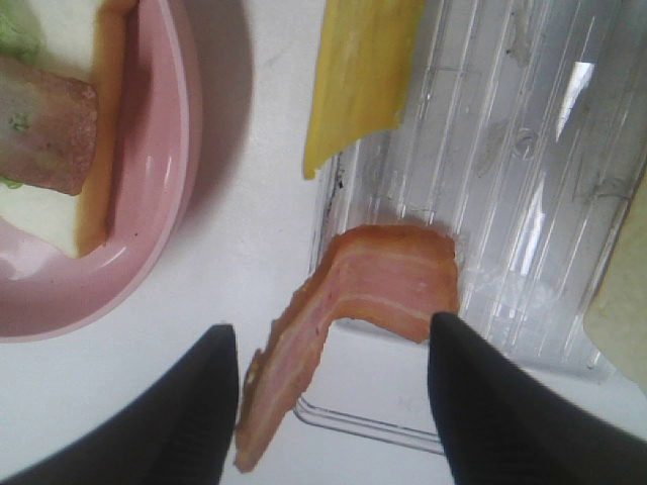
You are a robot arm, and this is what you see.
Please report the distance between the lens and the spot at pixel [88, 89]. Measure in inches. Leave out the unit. 6.7
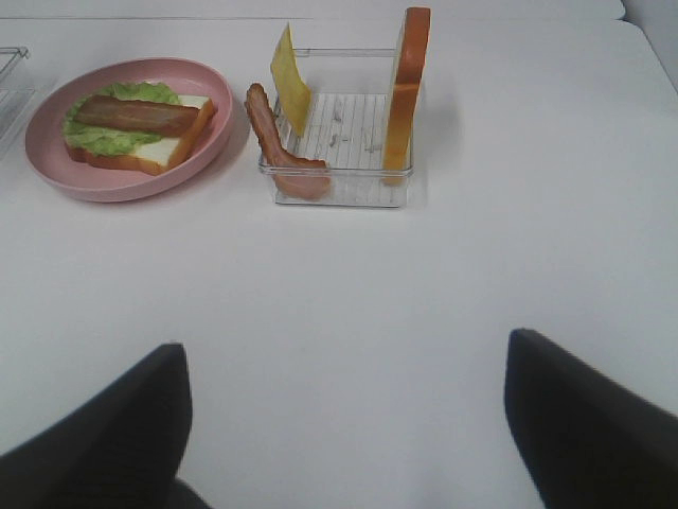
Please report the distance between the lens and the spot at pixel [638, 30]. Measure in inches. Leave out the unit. 25.5
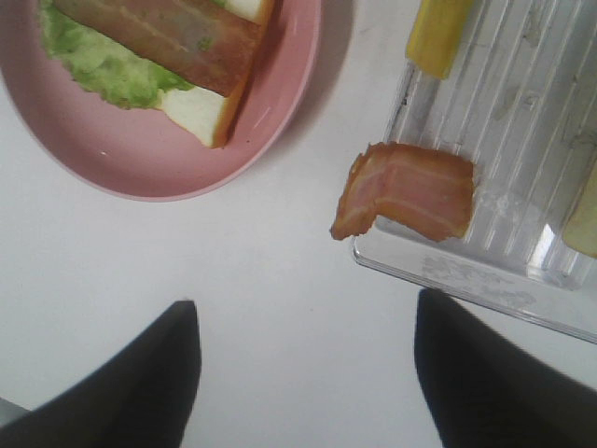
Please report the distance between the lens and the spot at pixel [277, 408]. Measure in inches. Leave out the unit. 12.6
